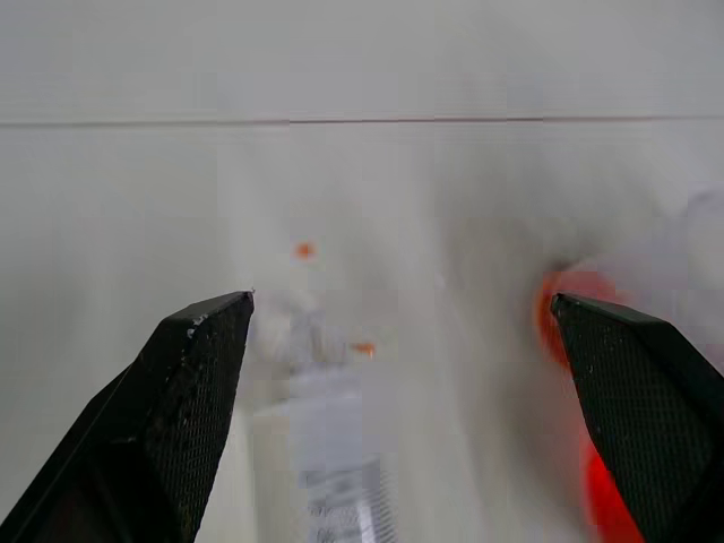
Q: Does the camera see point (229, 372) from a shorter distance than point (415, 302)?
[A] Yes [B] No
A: [A] Yes
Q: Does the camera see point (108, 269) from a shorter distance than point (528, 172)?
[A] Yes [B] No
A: [A] Yes
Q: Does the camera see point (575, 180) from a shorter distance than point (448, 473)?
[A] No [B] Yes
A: [A] No
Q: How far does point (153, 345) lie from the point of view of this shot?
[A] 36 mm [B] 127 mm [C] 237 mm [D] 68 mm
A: [D] 68 mm
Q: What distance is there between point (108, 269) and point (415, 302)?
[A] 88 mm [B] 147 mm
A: [B] 147 mm
